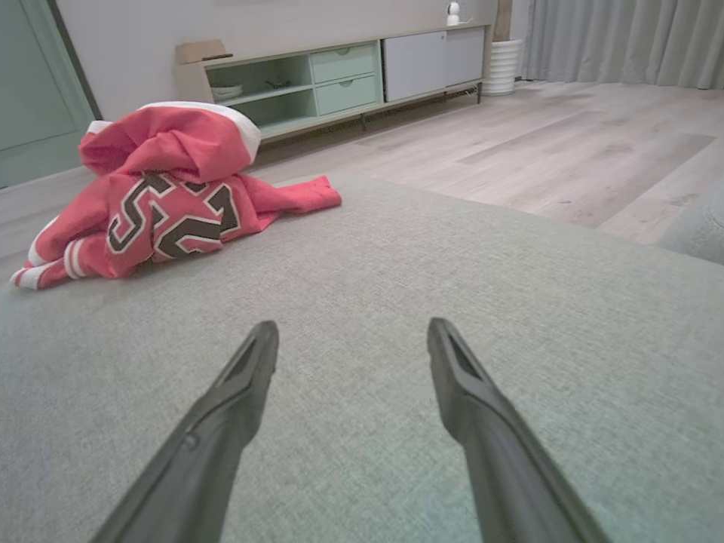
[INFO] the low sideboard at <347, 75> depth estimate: 2.040 meters
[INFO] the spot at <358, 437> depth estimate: 0.141 meters
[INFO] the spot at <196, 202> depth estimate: 0.287 meters
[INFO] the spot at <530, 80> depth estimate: 3.486 meters
